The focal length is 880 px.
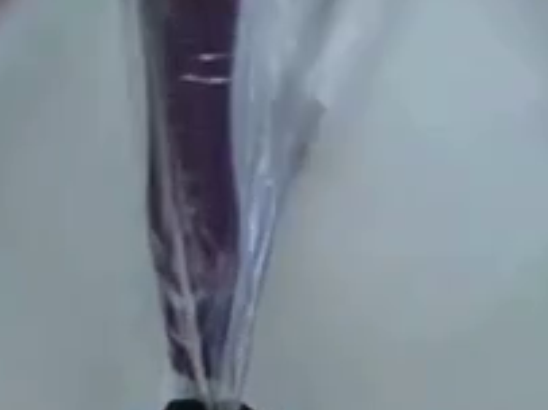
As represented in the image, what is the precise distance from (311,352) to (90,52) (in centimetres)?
9.7

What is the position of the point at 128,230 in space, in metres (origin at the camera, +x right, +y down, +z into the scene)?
(-0.038, 0.007, 0.225)

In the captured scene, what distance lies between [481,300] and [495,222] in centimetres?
2.1

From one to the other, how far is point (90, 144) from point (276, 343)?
72mm

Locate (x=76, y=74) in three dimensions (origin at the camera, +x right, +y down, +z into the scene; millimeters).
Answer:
(-50, -33, 218)

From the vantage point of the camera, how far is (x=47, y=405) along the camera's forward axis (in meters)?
0.233

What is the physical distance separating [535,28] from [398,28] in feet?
0.105

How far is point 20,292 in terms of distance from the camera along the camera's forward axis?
0.745 ft

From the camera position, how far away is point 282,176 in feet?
0.747

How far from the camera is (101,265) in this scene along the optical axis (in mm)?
227

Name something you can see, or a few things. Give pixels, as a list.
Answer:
- clear-wrapped purple toothbrush (203, 203)
- wrapped purple toothbrush (206, 122)

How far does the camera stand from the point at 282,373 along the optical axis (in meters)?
0.238

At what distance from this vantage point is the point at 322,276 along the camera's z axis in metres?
0.233

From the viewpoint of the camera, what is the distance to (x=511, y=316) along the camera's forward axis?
0.239m

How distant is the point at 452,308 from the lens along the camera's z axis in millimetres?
237
